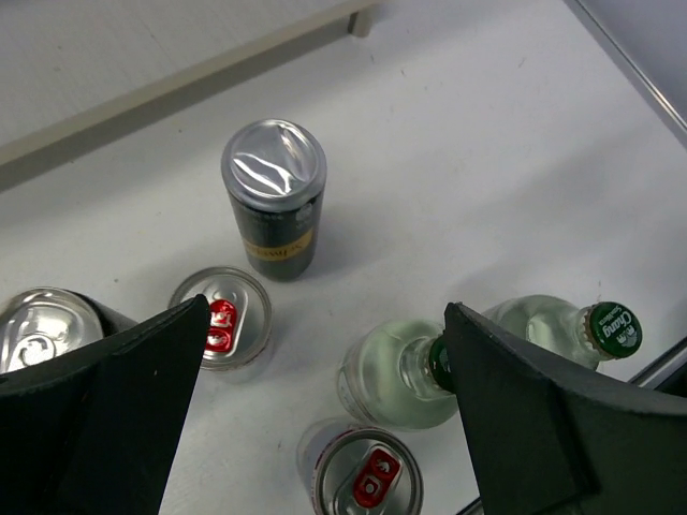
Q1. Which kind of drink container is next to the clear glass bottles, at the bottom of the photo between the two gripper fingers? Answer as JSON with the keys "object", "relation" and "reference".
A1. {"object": "can with a coloured pull tab", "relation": "next to", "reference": "clear glass bottles"}

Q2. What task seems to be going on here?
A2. A gripper seems to be picking up or sorting drink cans and bottles on a flat surface.

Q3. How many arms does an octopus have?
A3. Eight arms

Q4. I'd like the distance from the camera to the black can at x=274, y=199. (in metres)
A4. 0.215 meters, roughly.

Q5. Please compute the straight-line distance between the spot at x=287, y=298 and the black can at x=274, y=199. (in metres)
A5. Around 0.146 meters.

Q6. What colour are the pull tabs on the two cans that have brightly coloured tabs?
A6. The pull tabs on those two cans are red.

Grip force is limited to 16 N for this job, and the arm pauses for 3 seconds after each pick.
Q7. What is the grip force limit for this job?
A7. The grip force limit is 16 N.

